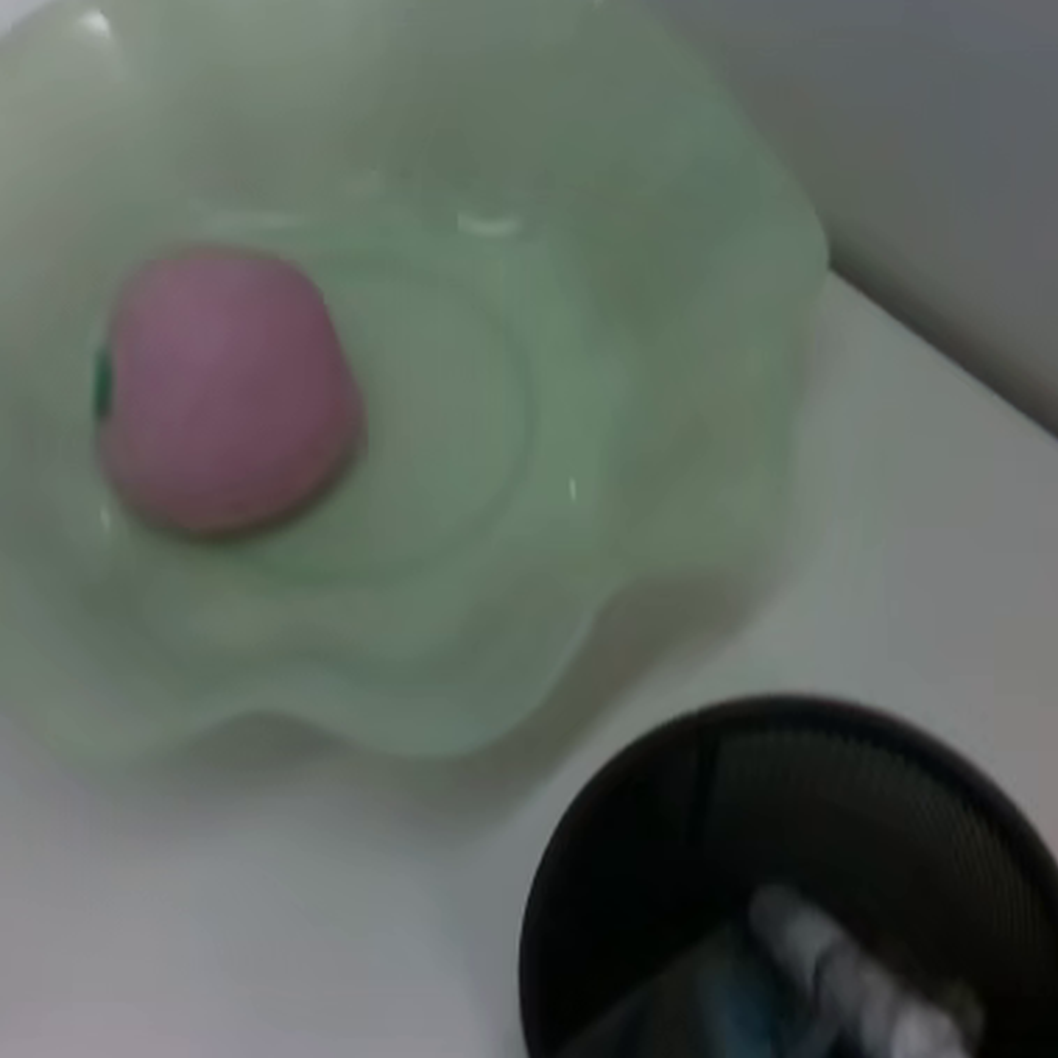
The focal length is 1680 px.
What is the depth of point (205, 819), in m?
0.362
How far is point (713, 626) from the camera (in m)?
0.385
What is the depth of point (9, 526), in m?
0.371
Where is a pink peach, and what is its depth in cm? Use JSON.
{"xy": [224, 389], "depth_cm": 36.0}
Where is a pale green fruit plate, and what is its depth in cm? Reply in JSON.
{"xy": [685, 258], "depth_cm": 39.9}
